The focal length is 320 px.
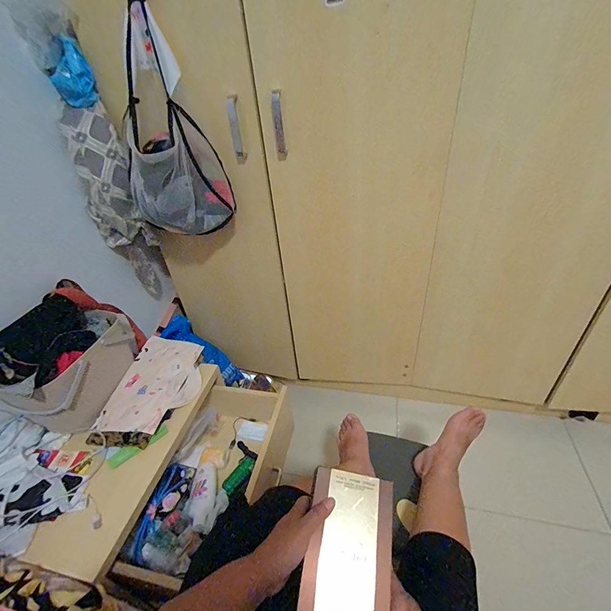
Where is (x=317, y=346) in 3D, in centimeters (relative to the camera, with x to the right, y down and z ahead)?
(4.6, 15.8, 123.6)

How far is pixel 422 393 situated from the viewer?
4.044 ft

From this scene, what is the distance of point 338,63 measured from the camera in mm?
698

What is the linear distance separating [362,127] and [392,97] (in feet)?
0.28

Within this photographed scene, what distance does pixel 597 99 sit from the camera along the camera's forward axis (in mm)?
647

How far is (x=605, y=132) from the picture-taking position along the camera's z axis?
0.67 m

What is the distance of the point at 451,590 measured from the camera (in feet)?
1.72

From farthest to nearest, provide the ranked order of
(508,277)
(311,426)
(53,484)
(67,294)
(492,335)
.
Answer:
(311,426) → (492,335) → (508,277) → (67,294) → (53,484)

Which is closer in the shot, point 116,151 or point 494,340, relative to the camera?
point 116,151

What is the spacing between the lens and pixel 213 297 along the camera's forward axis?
121.8cm

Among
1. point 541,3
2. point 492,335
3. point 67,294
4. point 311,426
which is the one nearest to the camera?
point 541,3

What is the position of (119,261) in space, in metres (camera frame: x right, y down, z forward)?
(-0.604, -0.144, 1.055)

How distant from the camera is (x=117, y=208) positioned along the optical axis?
906 mm

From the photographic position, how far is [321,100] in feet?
2.44

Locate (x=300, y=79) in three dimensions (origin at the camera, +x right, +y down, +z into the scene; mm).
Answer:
(-10, -500, 718)

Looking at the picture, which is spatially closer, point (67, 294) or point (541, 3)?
point (541, 3)

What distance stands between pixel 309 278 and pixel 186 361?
17.69 inches

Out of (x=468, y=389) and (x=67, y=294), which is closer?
(x=67, y=294)

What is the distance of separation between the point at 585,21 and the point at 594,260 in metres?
0.50

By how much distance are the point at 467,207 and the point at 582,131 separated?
0.25 metres

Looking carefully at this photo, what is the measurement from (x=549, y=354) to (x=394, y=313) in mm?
471

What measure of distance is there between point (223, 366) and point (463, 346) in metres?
0.87

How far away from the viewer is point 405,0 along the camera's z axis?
2.055ft
